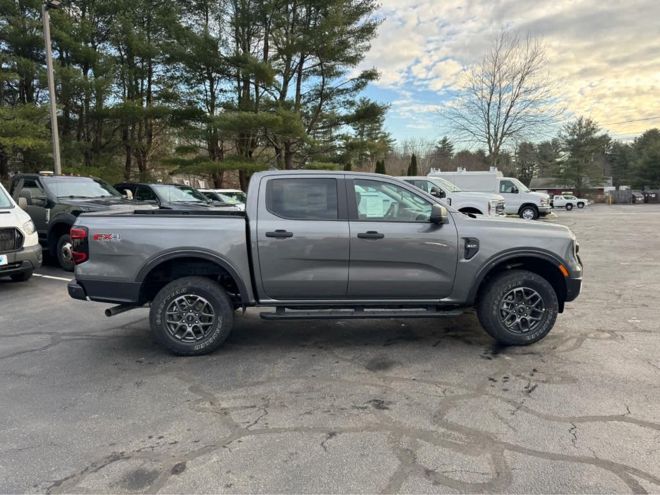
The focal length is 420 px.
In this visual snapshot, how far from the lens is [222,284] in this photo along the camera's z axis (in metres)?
4.65

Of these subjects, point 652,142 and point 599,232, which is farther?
point 652,142

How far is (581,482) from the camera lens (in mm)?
2404

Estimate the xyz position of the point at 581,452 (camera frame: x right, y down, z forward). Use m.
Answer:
(1.59, 1.30, 2.68)

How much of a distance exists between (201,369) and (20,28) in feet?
71.8

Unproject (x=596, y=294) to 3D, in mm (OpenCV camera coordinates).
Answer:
(4212, 738, 6684)

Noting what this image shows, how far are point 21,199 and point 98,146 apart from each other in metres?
17.3

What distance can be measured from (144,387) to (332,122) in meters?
21.4

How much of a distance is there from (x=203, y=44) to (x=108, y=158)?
784 cm

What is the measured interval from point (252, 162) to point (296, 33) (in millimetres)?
7261

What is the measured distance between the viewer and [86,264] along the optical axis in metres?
4.25

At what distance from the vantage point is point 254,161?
2320 cm

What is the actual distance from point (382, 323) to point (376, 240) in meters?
1.59

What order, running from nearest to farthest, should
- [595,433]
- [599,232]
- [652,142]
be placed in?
[595,433], [599,232], [652,142]

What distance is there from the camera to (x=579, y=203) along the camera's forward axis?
4372 centimetres

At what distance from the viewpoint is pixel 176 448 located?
2775 mm

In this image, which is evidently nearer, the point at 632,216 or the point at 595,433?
the point at 595,433

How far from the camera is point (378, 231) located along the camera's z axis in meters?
4.27

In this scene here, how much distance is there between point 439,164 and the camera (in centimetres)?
6875

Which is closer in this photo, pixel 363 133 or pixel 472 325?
pixel 472 325

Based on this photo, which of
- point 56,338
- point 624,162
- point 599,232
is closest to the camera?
point 56,338

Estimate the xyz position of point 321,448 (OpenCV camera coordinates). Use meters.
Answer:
(-0.06, 1.31, 2.75)

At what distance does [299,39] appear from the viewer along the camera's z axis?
2130 centimetres
